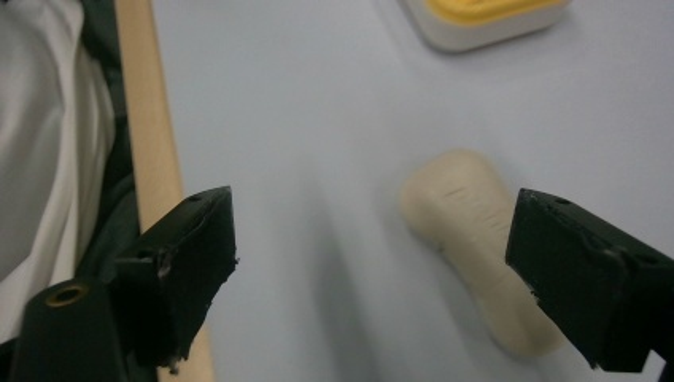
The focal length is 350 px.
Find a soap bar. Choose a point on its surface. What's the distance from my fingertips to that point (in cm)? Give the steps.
Where the fingertips would meet: at (363, 210), depth ≈ 11.2 cm
Soap bar: at (457, 202), depth ≈ 14.8 cm
Ahead = object depth − fingertip depth = 14.8 − 11.2 = 3.6 cm
Right of the fingertips ≈ 4.3 cm
Down from the fingertips ≈ -0.1 cm
Straight-line distance = √(ahead² + right² + down²) = √(3.6² + 4.3² + (-0.1)²) = 5.6 cm
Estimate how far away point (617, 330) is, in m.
0.06
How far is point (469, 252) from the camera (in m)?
0.14
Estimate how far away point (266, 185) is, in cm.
18.7
